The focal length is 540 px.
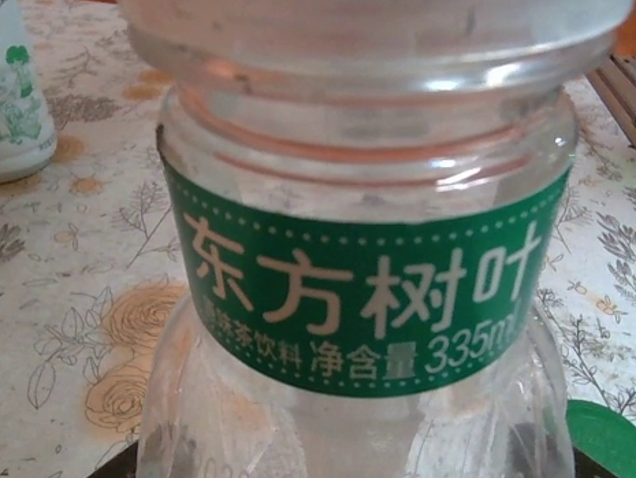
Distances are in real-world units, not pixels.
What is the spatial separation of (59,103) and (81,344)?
0.249 m

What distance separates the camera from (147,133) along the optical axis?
0.358 m

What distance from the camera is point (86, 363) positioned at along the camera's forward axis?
0.196m

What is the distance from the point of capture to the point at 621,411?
19.2 cm

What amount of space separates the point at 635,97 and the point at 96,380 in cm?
51.1

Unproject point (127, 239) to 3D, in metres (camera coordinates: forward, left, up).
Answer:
(0.261, 0.091, 0.000)

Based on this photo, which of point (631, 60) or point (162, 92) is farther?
point (631, 60)

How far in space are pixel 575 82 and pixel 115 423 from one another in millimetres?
518

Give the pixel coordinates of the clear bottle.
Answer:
(353, 281)

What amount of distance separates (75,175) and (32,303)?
0.109 metres

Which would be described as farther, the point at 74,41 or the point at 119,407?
the point at 74,41

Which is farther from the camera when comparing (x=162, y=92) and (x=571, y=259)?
(x=162, y=92)

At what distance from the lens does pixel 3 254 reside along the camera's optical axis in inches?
9.69

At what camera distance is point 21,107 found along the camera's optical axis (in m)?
0.284

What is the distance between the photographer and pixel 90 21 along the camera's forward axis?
56.7 centimetres

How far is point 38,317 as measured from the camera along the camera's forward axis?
0.215 meters

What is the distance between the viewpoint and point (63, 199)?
28.7 centimetres

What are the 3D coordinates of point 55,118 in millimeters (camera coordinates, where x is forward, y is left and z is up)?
(369, 176, 81)
